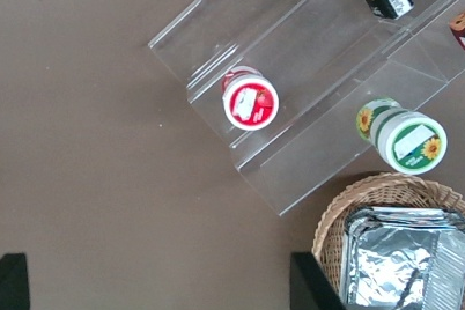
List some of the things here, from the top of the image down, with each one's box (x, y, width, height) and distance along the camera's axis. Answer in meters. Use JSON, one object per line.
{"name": "white yogurt bottle", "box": [222, 66, 57, 65], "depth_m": 0.411}
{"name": "white yogurt bottle", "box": [356, 98, 92, 77], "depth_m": 0.378}

